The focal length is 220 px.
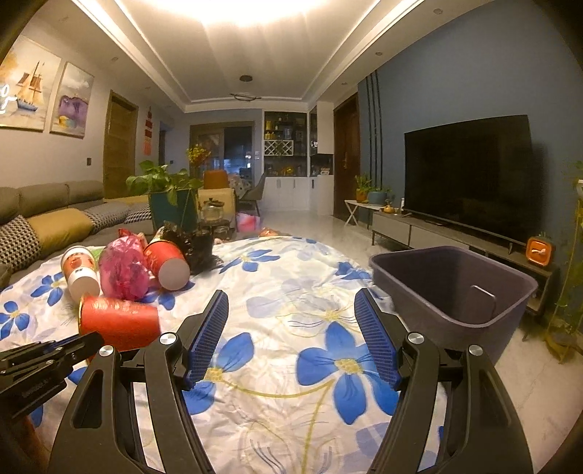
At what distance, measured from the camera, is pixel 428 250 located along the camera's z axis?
36.5cm

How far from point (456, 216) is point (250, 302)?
1.886 m

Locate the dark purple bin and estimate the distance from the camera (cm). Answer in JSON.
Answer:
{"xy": [452, 288], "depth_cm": 36.0}

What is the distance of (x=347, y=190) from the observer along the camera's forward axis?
13.315ft

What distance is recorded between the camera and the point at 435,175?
167.3 cm

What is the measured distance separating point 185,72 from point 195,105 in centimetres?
151.6

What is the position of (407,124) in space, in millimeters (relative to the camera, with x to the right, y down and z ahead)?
(1351, -1337, 2134)

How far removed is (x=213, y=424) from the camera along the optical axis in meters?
0.110

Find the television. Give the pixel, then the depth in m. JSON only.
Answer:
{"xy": [470, 171], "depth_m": 1.260}

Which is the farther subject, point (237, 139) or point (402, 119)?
point (237, 139)

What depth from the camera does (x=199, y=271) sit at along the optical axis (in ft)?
1.146

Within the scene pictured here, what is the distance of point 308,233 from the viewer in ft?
10.160

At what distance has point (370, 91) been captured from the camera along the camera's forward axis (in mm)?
2748

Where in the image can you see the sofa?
(55, 215)

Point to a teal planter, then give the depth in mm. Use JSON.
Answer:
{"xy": [171, 204], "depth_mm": 597}

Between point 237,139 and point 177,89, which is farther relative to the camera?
point 237,139

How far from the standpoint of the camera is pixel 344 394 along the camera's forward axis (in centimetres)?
13.7

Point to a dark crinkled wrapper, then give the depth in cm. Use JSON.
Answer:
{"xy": [193, 244], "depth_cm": 35.2}

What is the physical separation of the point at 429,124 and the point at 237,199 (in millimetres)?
2888

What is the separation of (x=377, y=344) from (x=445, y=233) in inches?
68.58

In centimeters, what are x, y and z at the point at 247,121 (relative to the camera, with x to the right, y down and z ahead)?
(-101.4, -274.3, 467.6)

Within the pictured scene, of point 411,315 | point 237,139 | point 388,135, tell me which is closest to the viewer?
point 411,315
